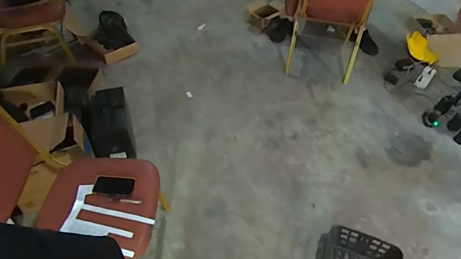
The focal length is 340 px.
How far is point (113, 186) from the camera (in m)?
1.255
